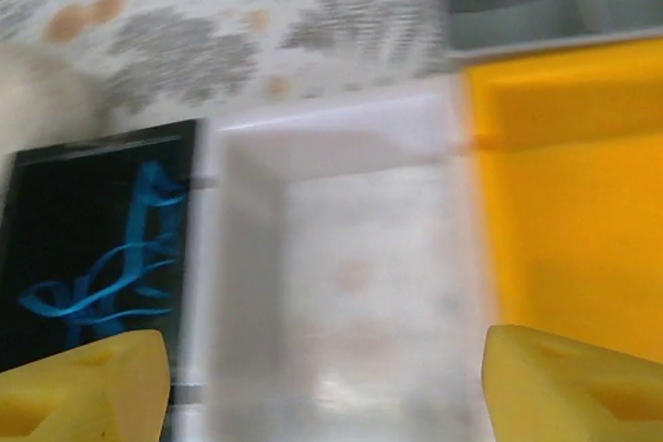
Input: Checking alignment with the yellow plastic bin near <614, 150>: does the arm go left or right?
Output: Right
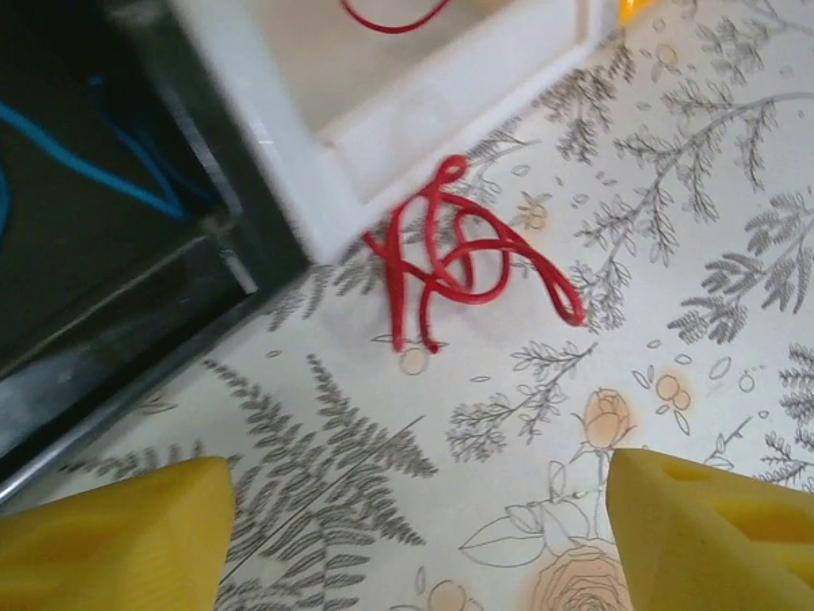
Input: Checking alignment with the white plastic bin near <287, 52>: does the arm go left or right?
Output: Left
